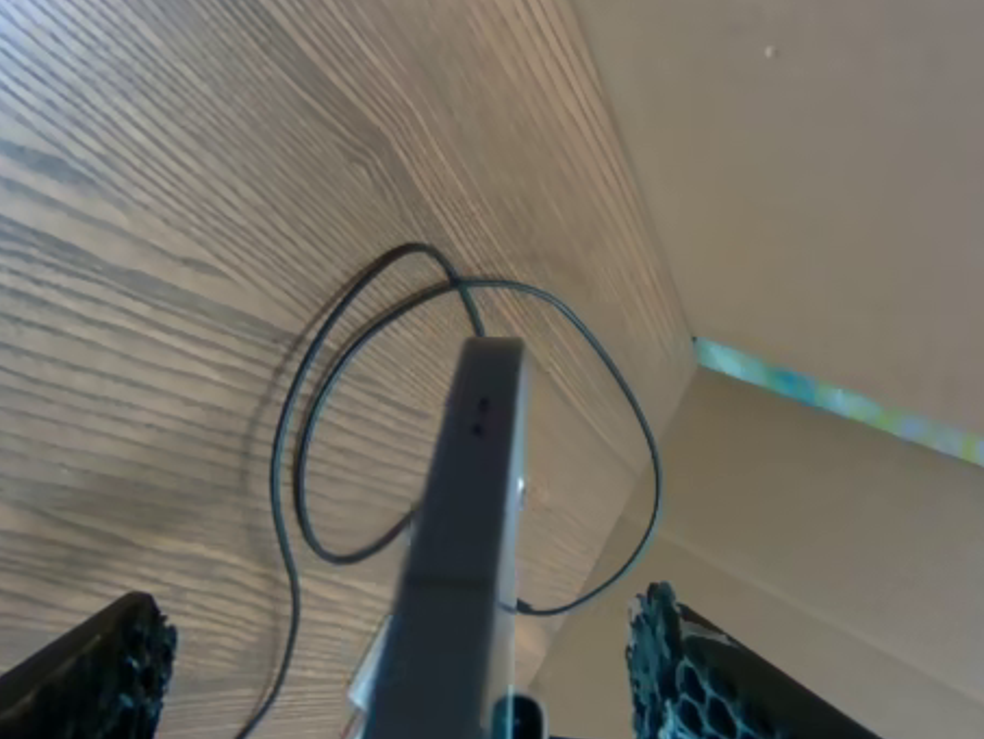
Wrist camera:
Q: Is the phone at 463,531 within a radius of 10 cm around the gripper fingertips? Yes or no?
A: Yes.
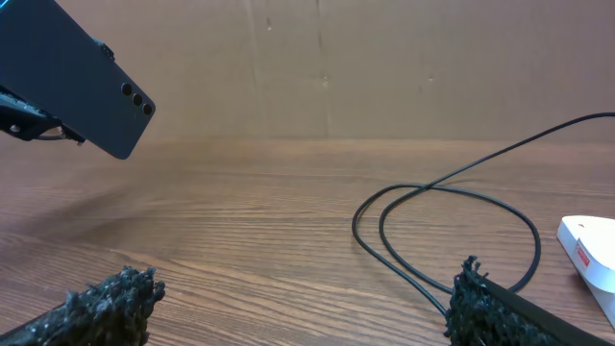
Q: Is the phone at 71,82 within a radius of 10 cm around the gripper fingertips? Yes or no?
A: No.
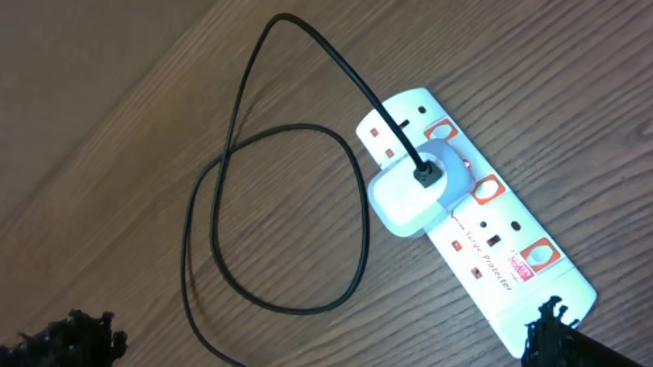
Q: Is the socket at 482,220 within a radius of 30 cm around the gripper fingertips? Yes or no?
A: Yes.
